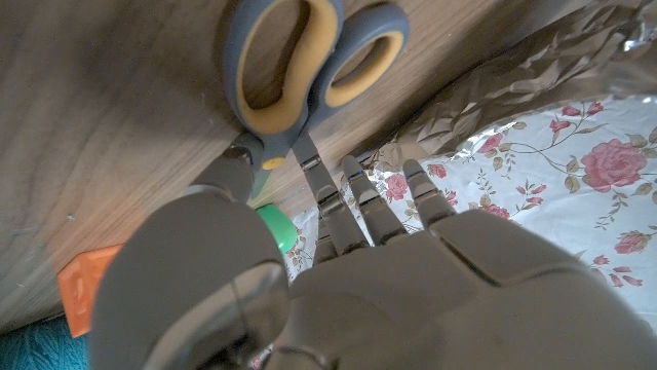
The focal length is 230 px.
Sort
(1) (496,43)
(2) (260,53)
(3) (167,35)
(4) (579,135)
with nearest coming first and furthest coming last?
(3) (167,35), (2) (260,53), (1) (496,43), (4) (579,135)

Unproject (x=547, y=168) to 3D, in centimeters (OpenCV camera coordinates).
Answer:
(44.4, -4.1, 45.2)

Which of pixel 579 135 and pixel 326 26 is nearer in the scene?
pixel 326 26

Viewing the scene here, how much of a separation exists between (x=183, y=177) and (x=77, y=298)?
158 mm

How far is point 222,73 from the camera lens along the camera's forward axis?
9.0 cm

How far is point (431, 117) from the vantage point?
21.6cm

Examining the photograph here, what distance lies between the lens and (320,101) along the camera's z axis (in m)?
0.12

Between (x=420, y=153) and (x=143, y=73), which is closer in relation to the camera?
(x=143, y=73)

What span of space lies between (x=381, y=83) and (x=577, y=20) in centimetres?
13.9

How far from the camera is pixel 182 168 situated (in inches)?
5.52

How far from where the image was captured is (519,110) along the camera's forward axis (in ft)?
0.44

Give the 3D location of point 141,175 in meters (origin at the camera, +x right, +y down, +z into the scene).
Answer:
(-0.102, -0.008, 0.127)

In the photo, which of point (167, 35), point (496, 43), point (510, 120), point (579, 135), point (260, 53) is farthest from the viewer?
point (579, 135)

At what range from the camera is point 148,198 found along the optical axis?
0.15 metres

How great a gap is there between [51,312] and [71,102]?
1.471ft

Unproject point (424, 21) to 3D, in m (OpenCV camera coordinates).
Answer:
(0.053, -0.082, 0.120)

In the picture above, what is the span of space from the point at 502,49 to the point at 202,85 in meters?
0.26

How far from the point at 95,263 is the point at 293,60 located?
23.0 cm

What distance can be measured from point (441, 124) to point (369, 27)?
143 millimetres

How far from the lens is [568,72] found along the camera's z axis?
0.14 m

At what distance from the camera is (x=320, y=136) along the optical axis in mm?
198

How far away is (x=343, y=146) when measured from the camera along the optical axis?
25.9cm
